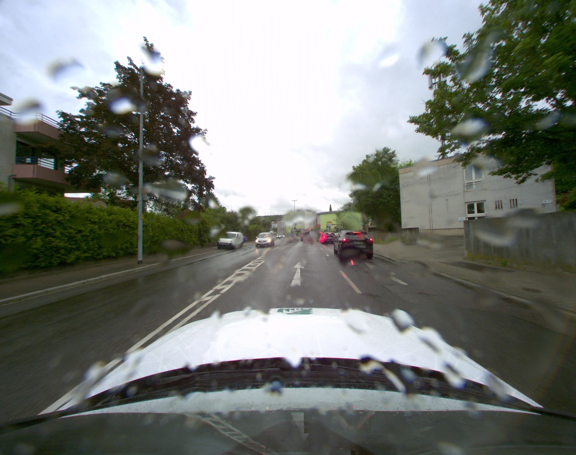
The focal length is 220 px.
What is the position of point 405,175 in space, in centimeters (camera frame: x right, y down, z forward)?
(1451, -642, 2767)

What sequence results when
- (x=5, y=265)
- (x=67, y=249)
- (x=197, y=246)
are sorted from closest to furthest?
1. (x=5, y=265)
2. (x=67, y=249)
3. (x=197, y=246)

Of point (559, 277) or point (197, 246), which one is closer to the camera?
point (559, 277)

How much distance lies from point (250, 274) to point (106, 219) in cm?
872

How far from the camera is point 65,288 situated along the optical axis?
6.78m

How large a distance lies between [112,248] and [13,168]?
912 centimetres

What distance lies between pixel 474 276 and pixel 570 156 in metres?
8.81

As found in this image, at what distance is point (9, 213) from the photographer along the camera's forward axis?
7.29m

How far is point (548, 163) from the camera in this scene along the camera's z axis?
949 centimetres

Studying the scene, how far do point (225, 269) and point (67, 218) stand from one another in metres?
6.91

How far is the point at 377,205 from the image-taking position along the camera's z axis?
104 ft

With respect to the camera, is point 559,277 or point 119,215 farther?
point 119,215

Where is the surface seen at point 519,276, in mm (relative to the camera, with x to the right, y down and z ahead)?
(6531, 1412, 6198)

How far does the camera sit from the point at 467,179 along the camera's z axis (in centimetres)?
2585

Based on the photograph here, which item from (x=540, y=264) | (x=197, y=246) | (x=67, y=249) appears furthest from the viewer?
(x=197, y=246)

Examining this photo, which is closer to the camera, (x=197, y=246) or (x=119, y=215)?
(x=119, y=215)

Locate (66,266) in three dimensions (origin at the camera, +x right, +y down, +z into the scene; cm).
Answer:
(-969, 171, 925)

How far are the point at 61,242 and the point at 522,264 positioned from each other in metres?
17.1

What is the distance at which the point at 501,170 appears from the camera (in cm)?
1138

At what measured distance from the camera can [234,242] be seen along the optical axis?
2138 cm

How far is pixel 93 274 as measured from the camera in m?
8.48

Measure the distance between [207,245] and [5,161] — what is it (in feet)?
45.9

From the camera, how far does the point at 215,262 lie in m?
11.3
